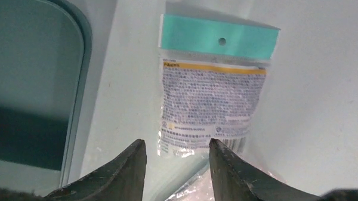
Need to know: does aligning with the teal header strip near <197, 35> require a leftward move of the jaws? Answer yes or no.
No.
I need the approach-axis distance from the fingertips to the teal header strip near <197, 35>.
0.06 m in the pointing direction.
